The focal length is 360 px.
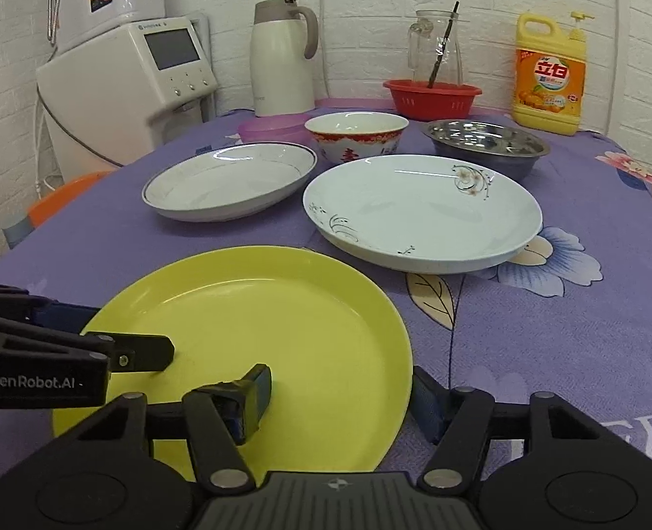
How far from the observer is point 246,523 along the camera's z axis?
0.043m

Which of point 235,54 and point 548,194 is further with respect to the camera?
point 235,54

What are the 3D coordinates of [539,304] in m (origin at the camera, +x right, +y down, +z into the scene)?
(0.130, 0.023, 0.195)

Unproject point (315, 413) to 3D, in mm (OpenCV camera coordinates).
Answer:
(-4, 58, 134)

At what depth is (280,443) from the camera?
0.408 feet

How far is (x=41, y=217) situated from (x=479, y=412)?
3.084ft

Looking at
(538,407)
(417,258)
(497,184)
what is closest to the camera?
(538,407)

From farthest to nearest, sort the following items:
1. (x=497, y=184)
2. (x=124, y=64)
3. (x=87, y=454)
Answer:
(x=124, y=64), (x=497, y=184), (x=87, y=454)

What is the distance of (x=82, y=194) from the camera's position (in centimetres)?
43.5

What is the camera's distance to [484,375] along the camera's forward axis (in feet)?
0.521

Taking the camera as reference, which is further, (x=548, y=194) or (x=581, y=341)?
(x=548, y=194)

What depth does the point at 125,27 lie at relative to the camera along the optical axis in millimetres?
543

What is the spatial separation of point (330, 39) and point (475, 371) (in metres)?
0.773

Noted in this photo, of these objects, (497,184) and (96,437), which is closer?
(96,437)

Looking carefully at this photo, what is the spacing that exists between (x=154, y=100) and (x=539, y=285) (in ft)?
2.414

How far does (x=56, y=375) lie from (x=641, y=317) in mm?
308

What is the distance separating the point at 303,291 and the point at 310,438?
0.085 meters

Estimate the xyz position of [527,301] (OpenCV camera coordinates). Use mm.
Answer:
(122, 21, 198)

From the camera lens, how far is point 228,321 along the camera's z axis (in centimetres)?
18.0

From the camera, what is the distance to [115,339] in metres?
0.135

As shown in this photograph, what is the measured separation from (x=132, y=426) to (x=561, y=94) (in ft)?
2.473

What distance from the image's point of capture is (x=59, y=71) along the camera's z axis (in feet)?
2.033

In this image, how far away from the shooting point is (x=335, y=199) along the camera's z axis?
0.290 meters
